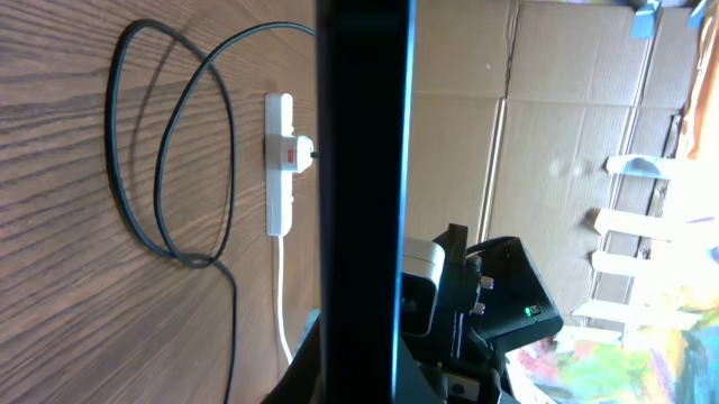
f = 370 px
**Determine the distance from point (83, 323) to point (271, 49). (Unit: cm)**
41.1 cm

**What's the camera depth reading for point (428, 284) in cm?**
15.7 cm

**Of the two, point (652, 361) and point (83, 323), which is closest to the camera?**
Point (83, 323)

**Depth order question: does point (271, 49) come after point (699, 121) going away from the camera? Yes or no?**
No

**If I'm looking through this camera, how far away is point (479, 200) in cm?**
92.6 cm

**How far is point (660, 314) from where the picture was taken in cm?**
96.4 cm

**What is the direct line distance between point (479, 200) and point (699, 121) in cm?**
53.0 cm

